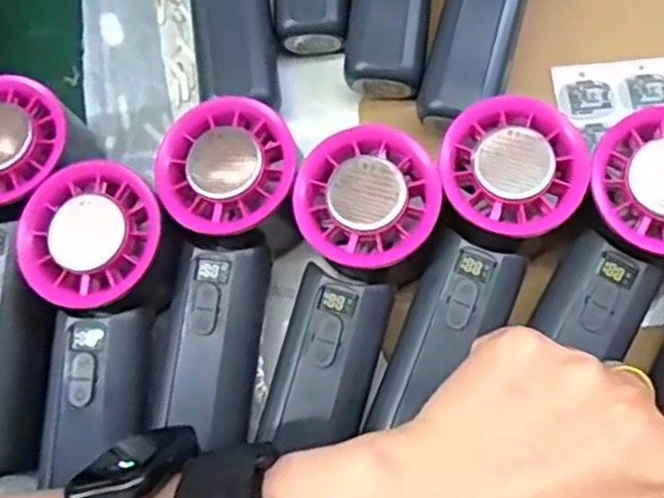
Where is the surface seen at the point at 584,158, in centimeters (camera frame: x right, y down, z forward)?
(9.9, -3.6, 27.2)

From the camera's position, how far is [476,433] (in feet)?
0.695

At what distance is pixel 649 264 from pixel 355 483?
0.145 metres

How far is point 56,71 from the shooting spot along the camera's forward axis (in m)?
0.367

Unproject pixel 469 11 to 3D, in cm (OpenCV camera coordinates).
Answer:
(6.3, -10.8, 31.3)

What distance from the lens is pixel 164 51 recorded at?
0.364m

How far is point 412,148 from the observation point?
28.3 centimetres

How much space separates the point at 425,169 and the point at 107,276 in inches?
5.12

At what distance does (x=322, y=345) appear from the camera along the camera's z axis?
0.280 m

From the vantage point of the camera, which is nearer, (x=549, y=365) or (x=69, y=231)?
(x=549, y=365)

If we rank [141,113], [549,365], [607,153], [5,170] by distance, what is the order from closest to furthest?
[549,365], [607,153], [5,170], [141,113]

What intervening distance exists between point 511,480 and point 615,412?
3.7 centimetres

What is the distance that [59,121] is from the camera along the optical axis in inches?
12.09

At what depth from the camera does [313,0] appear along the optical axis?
33.1 cm

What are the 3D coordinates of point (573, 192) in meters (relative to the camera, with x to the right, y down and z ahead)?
(0.094, -0.022, 0.271)

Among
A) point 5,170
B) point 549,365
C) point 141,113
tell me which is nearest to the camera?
point 549,365

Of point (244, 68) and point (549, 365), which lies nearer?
point (549, 365)

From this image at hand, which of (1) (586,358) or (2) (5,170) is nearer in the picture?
(1) (586,358)

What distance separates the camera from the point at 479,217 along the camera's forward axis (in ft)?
0.895

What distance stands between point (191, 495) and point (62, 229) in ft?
0.419

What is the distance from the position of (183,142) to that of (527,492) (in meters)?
0.185

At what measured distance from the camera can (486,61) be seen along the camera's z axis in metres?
0.311

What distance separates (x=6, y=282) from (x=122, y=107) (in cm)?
10.5
